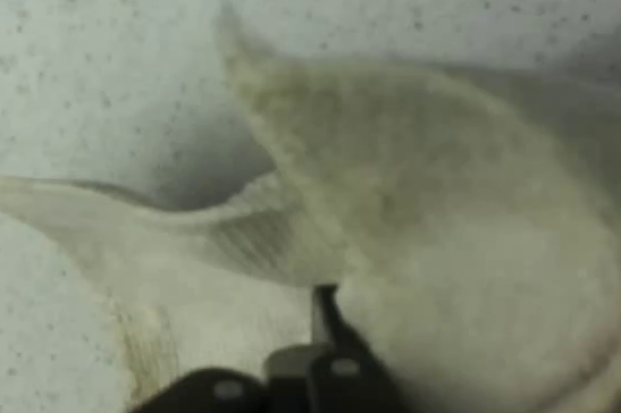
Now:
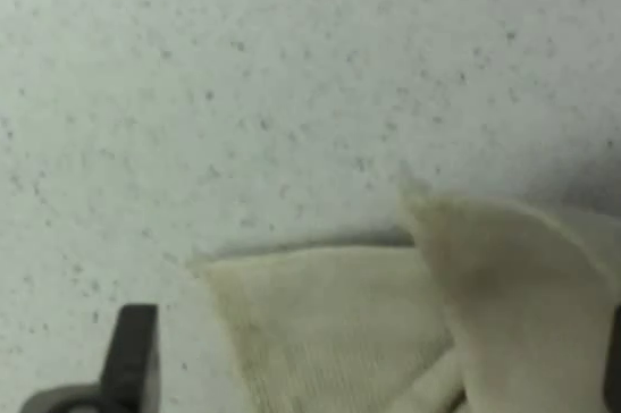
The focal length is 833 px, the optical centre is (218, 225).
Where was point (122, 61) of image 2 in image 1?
out of view
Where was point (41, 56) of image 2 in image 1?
out of view
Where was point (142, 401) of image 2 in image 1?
on the gripper
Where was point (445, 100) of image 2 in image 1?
out of view
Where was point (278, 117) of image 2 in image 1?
out of view
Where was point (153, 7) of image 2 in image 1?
out of view
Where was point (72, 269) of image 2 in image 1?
out of view
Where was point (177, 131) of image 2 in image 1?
out of view
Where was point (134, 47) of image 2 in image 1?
out of view
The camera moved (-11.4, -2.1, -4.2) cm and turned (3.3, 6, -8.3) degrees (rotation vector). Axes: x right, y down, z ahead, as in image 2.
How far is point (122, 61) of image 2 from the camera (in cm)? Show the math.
Match in image 1: out of view, so can't triangulate
Estimated depth ≈ 25.1 cm
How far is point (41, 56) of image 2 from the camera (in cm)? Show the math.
Match in image 1: out of view, so can't triangulate
Estimated depth ≈ 25.3 cm
